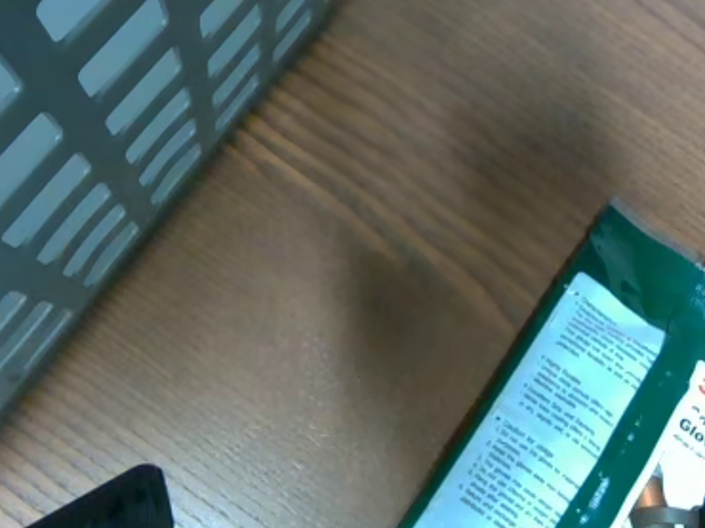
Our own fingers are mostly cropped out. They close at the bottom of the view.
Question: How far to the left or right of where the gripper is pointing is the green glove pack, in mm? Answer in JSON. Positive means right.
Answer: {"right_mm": 105}

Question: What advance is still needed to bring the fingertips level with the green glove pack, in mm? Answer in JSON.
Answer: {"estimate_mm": 161}

